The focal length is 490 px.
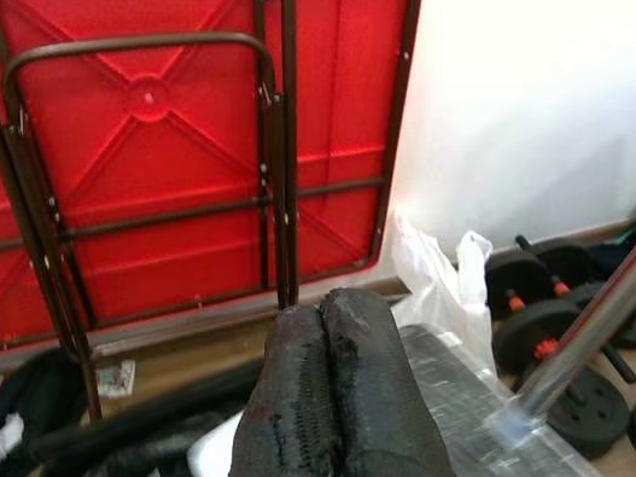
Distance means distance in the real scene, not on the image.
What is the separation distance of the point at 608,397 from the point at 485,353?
26.6cm

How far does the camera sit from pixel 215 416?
0.706m

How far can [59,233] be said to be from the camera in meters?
0.758

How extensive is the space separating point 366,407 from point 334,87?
804 millimetres

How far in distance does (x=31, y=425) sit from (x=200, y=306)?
379 millimetres

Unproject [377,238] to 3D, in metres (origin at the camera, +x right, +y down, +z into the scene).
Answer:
(0.123, -0.001, 1.043)

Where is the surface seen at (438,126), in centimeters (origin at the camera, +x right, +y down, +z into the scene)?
(25.1, -23.6, 103.6)

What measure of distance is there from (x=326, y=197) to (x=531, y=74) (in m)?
0.526

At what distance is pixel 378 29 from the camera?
2.618 ft

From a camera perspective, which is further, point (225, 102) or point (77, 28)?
point (225, 102)

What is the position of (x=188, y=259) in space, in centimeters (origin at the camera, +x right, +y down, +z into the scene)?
(-24.0, 3.7, 89.8)

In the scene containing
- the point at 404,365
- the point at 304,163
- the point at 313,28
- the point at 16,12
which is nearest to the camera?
the point at 404,365

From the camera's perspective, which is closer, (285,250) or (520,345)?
(285,250)

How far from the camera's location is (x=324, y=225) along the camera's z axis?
981 millimetres

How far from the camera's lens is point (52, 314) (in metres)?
0.783

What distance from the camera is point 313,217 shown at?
0.960 m

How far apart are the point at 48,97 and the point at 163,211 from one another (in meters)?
0.249

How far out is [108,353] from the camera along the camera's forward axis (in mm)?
899

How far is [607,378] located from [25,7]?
1.305 m

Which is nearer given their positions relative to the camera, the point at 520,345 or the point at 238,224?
the point at 238,224

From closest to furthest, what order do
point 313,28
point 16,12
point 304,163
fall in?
point 16,12, point 313,28, point 304,163

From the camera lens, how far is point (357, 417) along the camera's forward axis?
2.67 inches

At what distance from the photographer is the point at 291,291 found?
3.076ft
